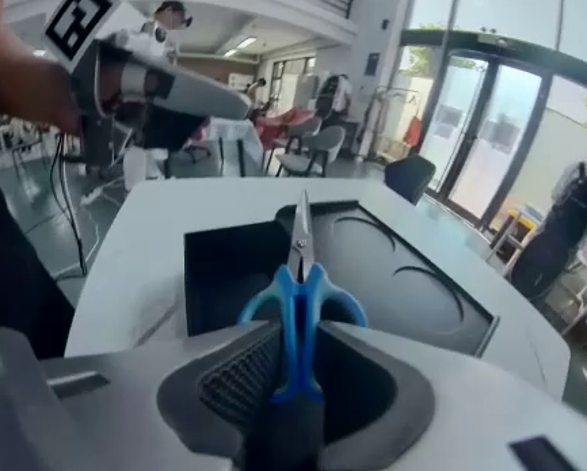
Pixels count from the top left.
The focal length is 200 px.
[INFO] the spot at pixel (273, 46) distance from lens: 449 centimetres.
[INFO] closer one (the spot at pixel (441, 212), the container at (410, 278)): The container at (410, 278).
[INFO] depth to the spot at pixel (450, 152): 266 centimetres.
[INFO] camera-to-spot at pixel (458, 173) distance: 263 centimetres.
